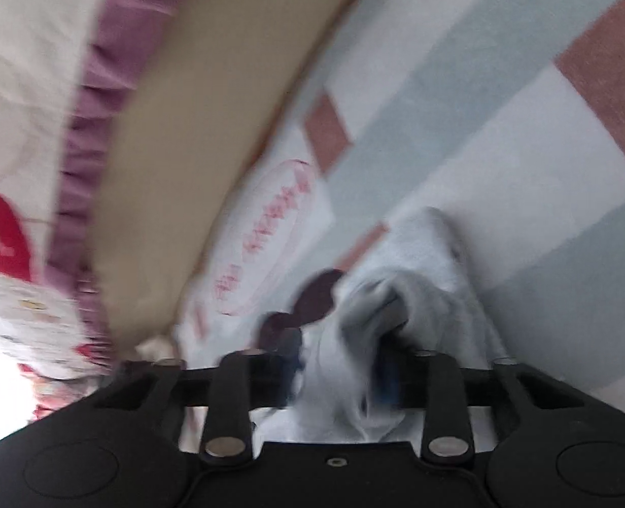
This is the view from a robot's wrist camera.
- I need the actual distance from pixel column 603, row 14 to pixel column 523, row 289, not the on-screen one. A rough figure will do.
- The segment joining pixel column 603, row 14 and pixel column 523, row 289 has a length of 133 mm.
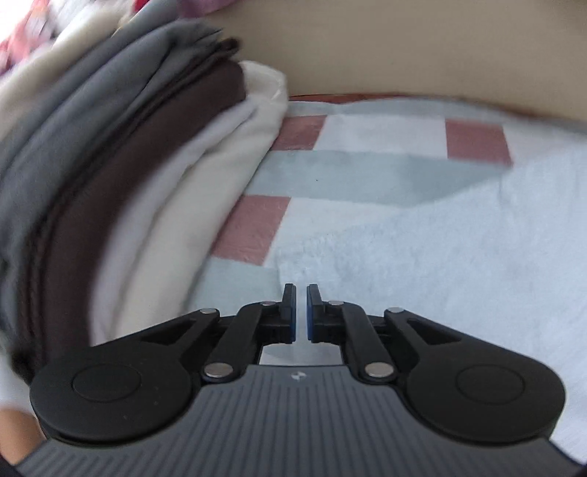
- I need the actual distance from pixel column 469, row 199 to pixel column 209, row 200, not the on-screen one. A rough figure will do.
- The segment joining pixel column 469, row 199 and pixel column 209, row 200 has a length of 224 mm.
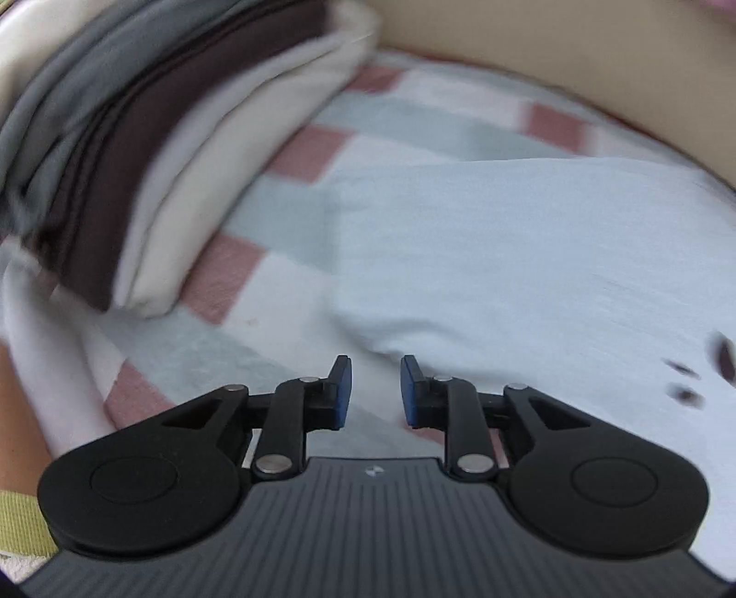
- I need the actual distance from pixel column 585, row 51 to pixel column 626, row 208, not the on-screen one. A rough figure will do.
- The segment joining pixel column 585, row 51 and pixel column 626, row 208 has a length of 168 mm.
